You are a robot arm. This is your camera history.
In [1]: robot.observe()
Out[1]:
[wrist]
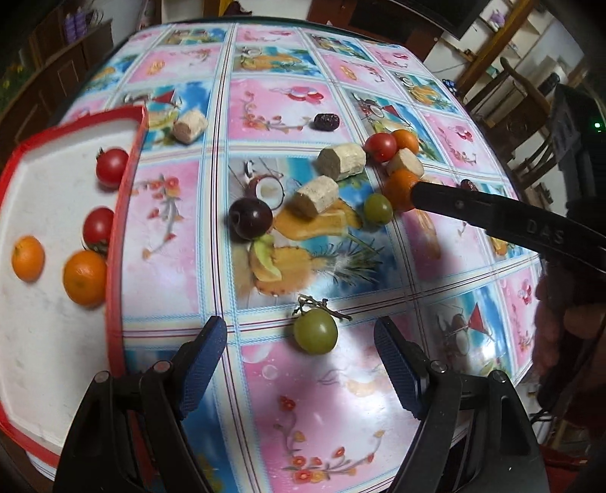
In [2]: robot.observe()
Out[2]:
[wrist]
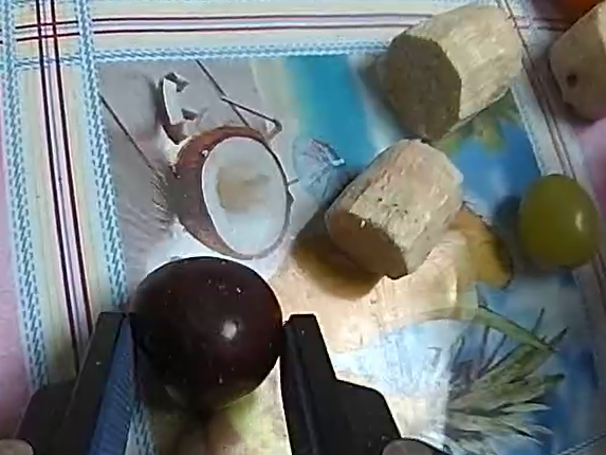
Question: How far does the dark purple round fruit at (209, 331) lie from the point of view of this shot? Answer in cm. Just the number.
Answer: 10.8

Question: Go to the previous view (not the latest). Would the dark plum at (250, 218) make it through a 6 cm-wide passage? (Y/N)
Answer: Y

